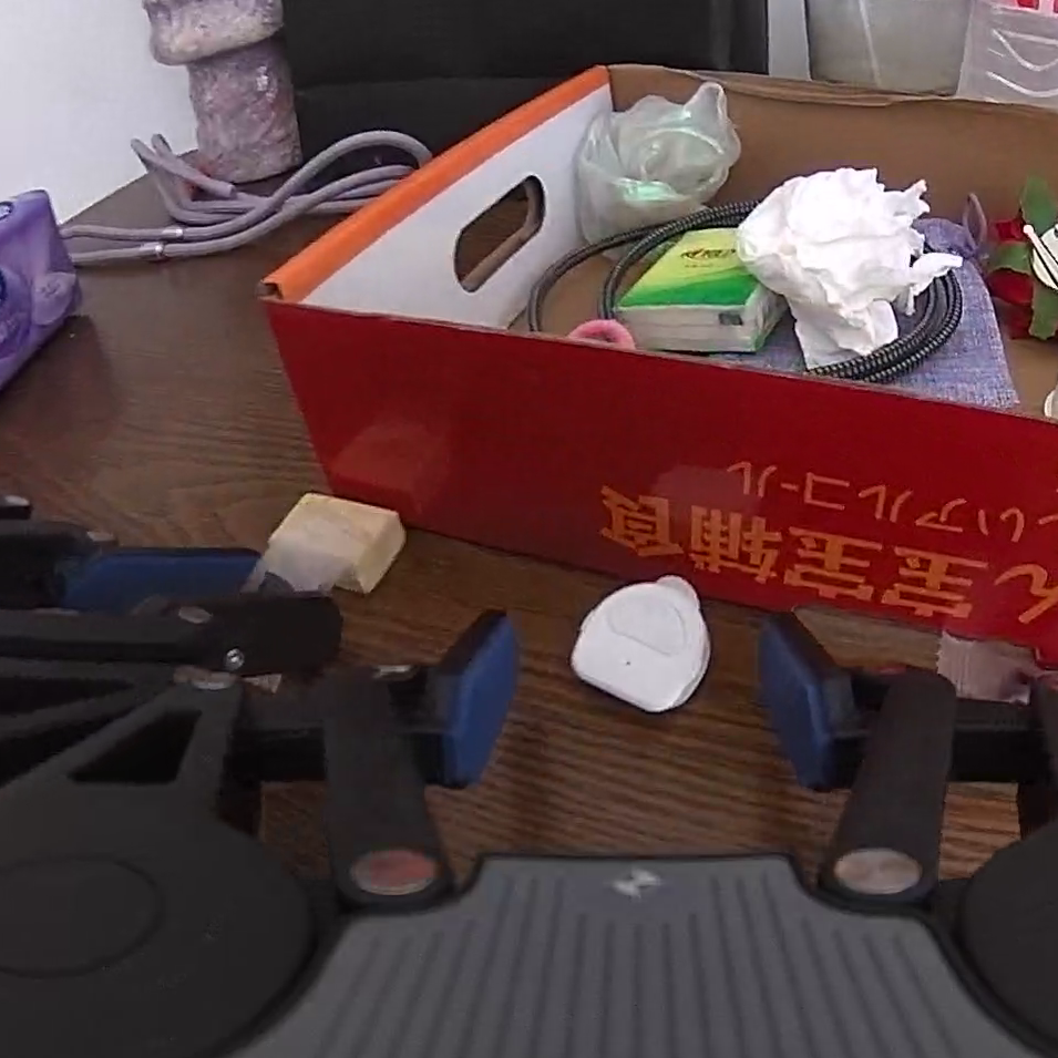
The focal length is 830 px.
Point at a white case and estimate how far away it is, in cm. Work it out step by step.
Position in the image: (640, 639)
Edge pixels: (589, 612), (708, 665)
Apparent size = sqrt((708 - 589)^2 + (665 - 612)^2) = 130 px
True size ≈ 2.8 cm
Distance from the camera = focal length * true size / apparent size = 830 * 2.8 / 130 = 17.9 cm
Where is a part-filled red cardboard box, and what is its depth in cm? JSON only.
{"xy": [859, 523], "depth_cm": 16.0}
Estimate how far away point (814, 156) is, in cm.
33.3
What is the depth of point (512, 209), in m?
0.313
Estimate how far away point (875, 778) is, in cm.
7.0
